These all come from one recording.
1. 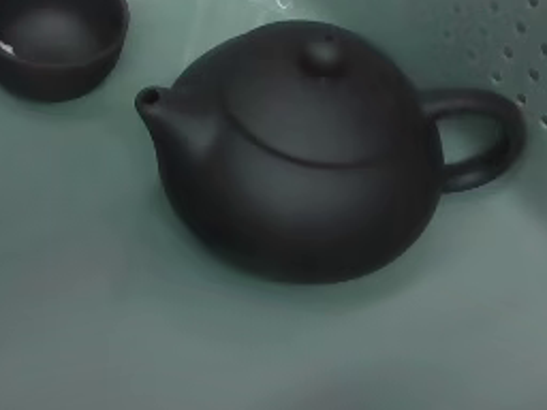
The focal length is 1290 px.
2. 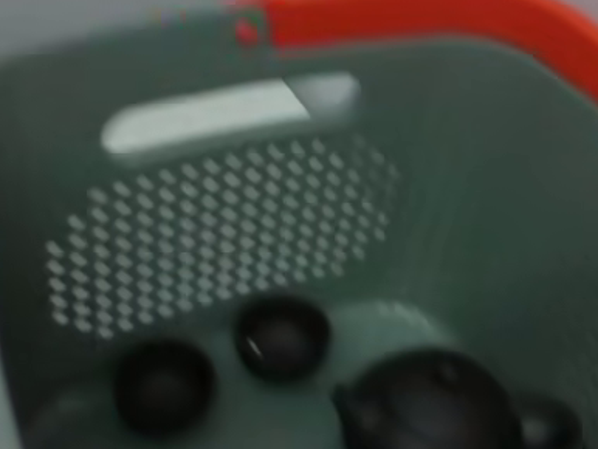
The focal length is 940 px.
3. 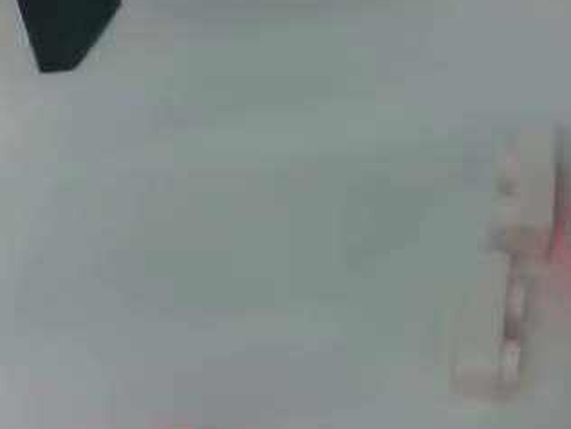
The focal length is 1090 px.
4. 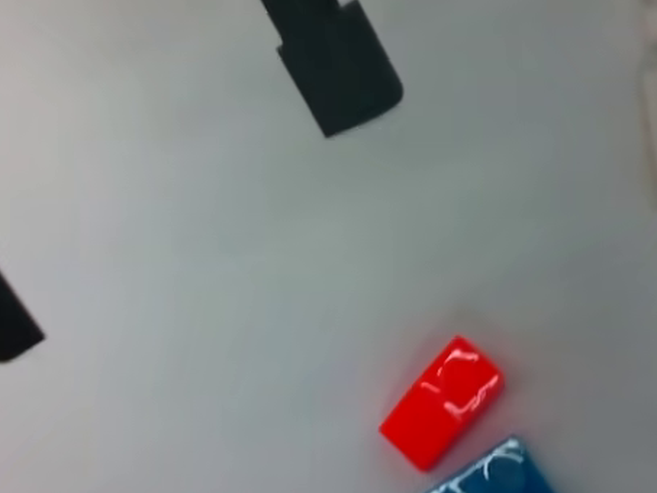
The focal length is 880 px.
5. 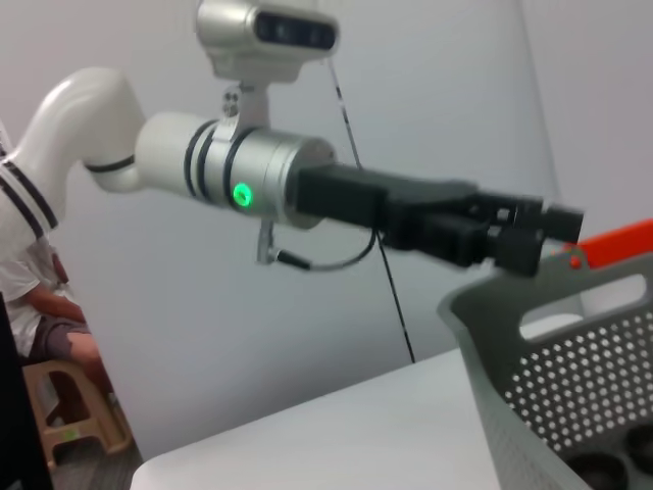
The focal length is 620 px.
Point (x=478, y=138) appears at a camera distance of 767 mm.
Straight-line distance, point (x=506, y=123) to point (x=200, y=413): 541 mm.
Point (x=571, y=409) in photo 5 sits 502 mm from the camera.
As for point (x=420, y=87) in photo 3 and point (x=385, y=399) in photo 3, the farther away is point (x=420, y=87) in photo 3.
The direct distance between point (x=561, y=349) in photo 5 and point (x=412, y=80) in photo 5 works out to 386 mm.
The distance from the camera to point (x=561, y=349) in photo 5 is 491 mm.
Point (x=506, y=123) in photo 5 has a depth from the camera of 764 mm.
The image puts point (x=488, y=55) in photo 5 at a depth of 741 mm.
